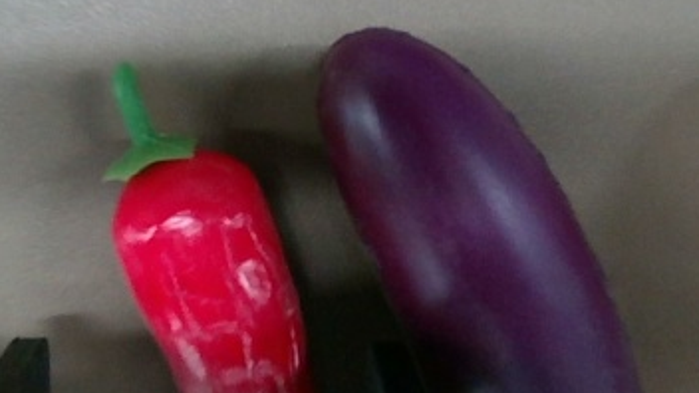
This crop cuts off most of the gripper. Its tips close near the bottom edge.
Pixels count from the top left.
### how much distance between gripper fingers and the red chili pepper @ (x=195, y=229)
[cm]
Roughly 4.5 cm

